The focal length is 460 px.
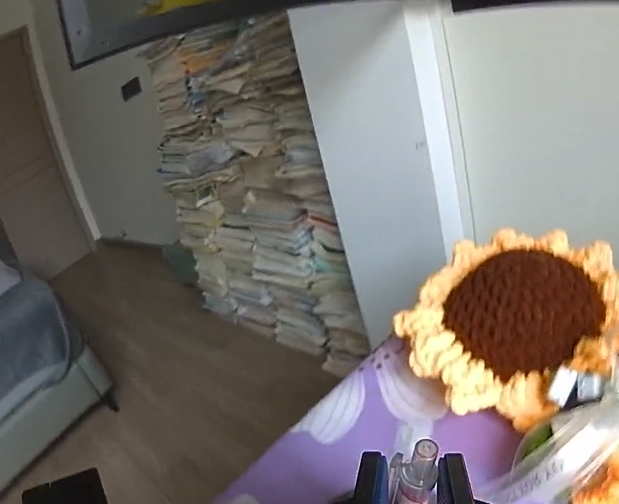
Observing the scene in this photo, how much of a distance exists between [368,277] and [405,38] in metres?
0.457

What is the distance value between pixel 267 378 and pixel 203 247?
0.529 meters

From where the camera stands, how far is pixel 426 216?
0.710 m

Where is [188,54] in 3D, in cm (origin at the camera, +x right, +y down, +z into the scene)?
(-36.4, -56.9, 120.3)

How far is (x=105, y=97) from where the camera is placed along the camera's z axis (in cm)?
244.8

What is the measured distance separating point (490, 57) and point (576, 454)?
1.810 feet

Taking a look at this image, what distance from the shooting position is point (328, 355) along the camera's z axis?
1.265 meters

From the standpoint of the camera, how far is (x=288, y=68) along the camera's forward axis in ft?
2.884

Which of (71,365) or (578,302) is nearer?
(578,302)

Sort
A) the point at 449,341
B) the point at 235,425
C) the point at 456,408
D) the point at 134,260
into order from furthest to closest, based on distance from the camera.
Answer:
the point at 134,260, the point at 235,425, the point at 449,341, the point at 456,408

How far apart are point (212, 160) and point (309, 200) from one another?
0.383m

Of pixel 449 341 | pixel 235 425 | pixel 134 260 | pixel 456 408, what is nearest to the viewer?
pixel 456 408

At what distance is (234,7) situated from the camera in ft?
1.329

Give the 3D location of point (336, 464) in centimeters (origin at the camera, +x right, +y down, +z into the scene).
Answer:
(1.6, 15.6, 31.6)

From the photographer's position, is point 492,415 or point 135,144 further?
point 135,144

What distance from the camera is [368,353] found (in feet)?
3.671

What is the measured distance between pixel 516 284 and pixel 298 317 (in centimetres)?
102.7

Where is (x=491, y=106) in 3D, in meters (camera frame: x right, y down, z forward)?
(0.250, -0.221, 0.610)

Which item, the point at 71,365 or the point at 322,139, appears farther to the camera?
the point at 71,365

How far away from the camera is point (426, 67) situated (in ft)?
2.043

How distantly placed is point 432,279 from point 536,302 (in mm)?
116

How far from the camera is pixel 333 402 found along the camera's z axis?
0.376m

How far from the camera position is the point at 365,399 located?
1.212ft
